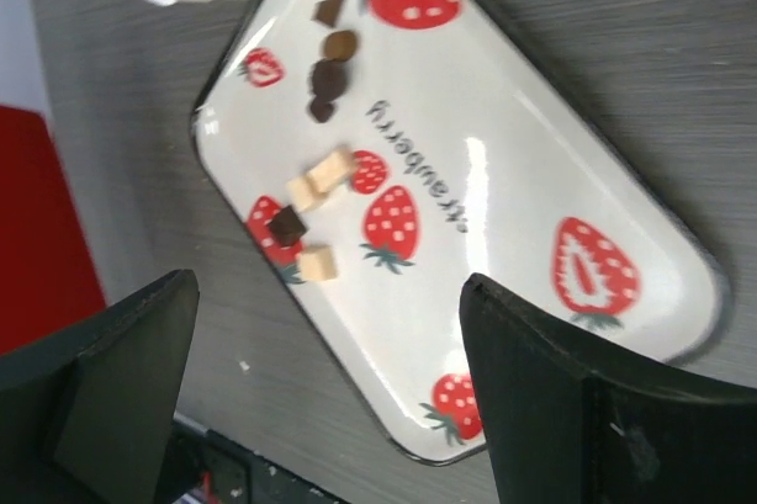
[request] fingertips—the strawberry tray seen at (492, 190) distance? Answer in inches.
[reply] Around 8.3 in
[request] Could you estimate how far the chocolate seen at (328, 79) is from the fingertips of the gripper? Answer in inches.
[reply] Around 9.5 in
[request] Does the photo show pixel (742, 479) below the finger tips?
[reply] Yes
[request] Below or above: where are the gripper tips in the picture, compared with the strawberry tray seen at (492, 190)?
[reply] Below
